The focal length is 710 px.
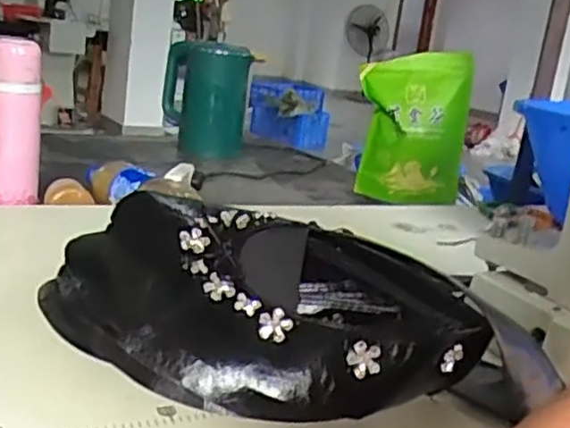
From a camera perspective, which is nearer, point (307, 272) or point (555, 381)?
point (307, 272)

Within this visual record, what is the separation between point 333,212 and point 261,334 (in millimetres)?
559

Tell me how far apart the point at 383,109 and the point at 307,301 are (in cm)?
83.2

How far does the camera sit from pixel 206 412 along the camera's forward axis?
43.8 centimetres

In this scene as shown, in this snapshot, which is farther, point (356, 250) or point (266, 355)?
point (356, 250)

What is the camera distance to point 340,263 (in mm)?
493

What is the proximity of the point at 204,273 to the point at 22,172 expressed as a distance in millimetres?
598

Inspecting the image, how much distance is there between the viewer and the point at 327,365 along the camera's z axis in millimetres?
424

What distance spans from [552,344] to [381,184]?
757 mm

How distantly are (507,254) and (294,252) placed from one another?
0.779 feet

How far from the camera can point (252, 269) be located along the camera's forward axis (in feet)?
1.545

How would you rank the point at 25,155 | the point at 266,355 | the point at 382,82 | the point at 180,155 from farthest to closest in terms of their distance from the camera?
the point at 180,155
the point at 382,82
the point at 25,155
the point at 266,355

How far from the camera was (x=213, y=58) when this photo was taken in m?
1.412

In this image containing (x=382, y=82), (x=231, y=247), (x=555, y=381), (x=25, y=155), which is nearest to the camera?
(x=231, y=247)

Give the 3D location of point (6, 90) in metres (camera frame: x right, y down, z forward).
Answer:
(-0.340, -0.151, 0.857)

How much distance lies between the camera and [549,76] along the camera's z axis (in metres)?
1.062

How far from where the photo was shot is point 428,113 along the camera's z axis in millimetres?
1238

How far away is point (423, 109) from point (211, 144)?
0.519 meters

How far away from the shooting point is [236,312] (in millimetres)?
438

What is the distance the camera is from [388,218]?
95.9cm

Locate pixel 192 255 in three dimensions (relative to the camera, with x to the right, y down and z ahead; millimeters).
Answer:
(-60, 26, 459)

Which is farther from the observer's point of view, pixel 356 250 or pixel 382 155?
pixel 382 155

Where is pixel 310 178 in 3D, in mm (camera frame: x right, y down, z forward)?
(50, -70, 1395)
